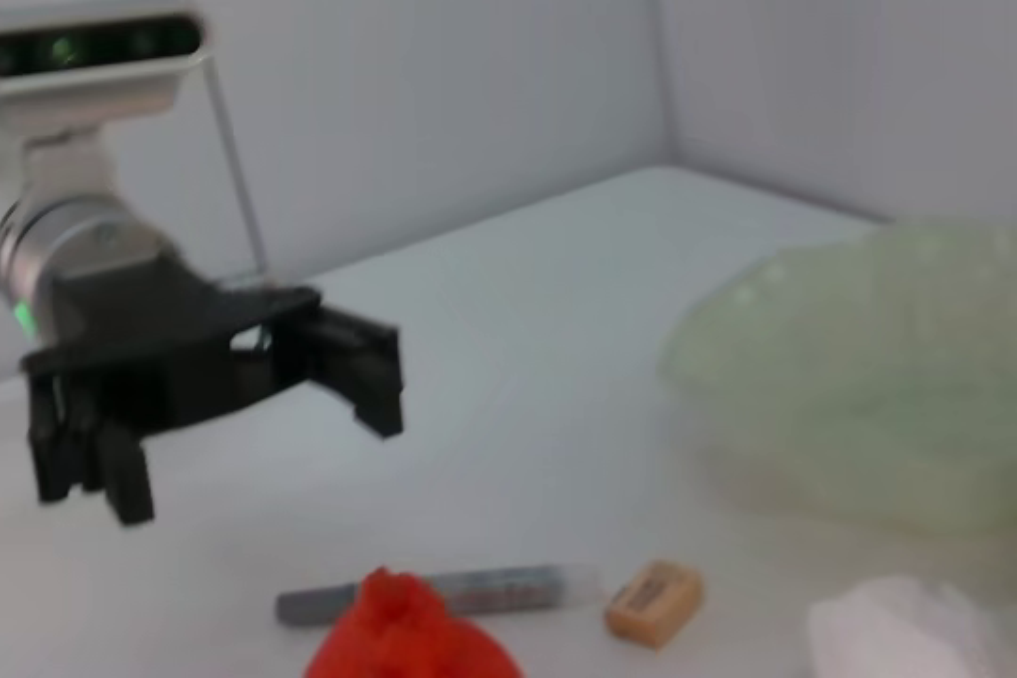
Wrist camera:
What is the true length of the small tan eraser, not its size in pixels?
About 0.036 meters.
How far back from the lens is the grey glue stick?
Around 0.437 meters.
